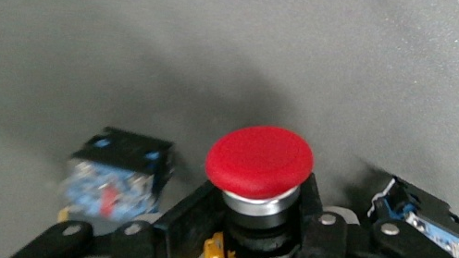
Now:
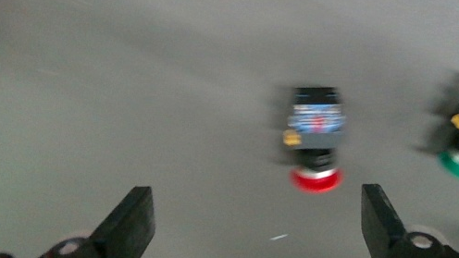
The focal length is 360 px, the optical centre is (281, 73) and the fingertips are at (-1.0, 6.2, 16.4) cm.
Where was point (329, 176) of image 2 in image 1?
out of view
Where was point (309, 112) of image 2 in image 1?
[100, 177]
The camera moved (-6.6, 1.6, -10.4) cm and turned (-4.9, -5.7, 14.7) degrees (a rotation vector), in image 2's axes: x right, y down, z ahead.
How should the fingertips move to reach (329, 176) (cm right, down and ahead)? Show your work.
Same point in image 1: out of view, so can't triangulate
Estimated depth: about 27.6 cm
Right of the camera = (x - centre x) * depth / focal length = (329 - 281) * 27.6 / 360 = 3.7 cm
Down from the camera = (y - centre y) * depth / focal length = (176 - 73) * 27.6 / 360 = 7.9 cm
Offset = (right, down, depth) - fingertips = (3.7, 7.9, 27.6) - (-1.0, 6.2, 16.4) = (4.7, 1.7, 11.2) cm
Would the fingertips close on that exact spot? no
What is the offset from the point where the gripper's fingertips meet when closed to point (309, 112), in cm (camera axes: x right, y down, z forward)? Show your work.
Same point in image 1: (100, 177)
Lens distortion: small
Without the rotation = (100, 177) rotated by (4.9, 5.7, -14.7) degrees = (172, 176)
Parallax in x = 172 - 309 = -137 px
Pixels from centre = 172 - 281 = -109 px
Depth = (focal length * move right - pixels from centre * move ahead) / parallax = (360 * (-6.6) - (-109) * (-10.4)) / (-137) = (-2376 - 1133.6) / (-137) = -3509.6 / (-137) = 25.6 cm
Right of the camera = (x - centre x) * depth / focal length = (309 - 281) * 25.6 / 360 = 2.0 cm
Down from the camera = (y - centre y) * depth / focal length = (112 - 73) * 25.6 / 360 = 2.8 cm
Offset = (right, down, depth) - fingertips = (2.0, 2.8, 25.6) - (-1.0, 6.2, 16.4) = (3.0, -3.4, 9.2) cm
Would the fingertips close on that exact spot? no
